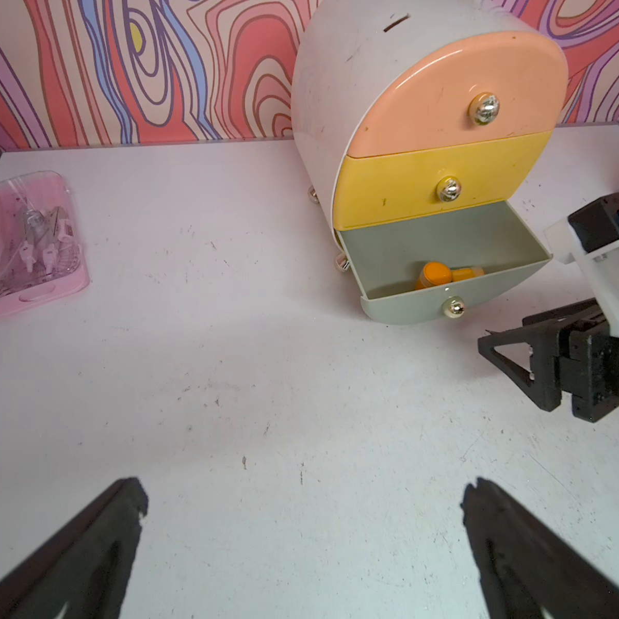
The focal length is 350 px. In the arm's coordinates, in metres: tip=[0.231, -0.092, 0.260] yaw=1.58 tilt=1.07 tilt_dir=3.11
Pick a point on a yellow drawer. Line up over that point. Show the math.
Yellow drawer: at (387, 188)
Going straight down, the gripper lands at: (280, 537)
Offset right in the picture ≈ 0.087 m
Offset up in the picture ≈ 0.252 m
Picture right, in the arm's axes = (cos(yaw), sin(yaw)) = (cos(1.58), sin(1.58)) = (-0.009, 1.000)
Picture up, in the arm's axes = (-sin(yaw), cos(yaw)) = (-1.000, -0.009)
Move = offset right × picture right + offset up × picture up = 0.087 × (-0.009, 1.000) + 0.252 × (-1.000, -0.009) = (-0.253, 0.085) m
Target = tip + move = (0.231, -0.092) + (-0.253, 0.085) = (-0.022, -0.007) m
Length of the move = √((-0.253)² + 0.085²) = 0.267 m
Lined up to begin with (within 0.02 m)? 0.267 ≥ 0.02, so no
